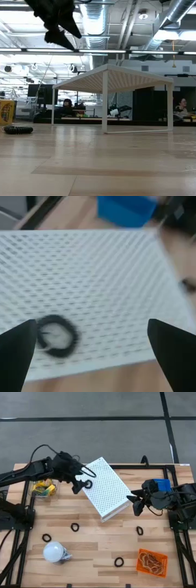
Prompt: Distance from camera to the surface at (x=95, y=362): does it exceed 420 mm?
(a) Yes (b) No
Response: b

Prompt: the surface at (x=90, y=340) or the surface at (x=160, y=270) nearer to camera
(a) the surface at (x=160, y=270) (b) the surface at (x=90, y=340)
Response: b

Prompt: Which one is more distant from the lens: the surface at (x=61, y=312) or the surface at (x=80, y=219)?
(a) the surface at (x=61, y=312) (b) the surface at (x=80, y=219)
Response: b

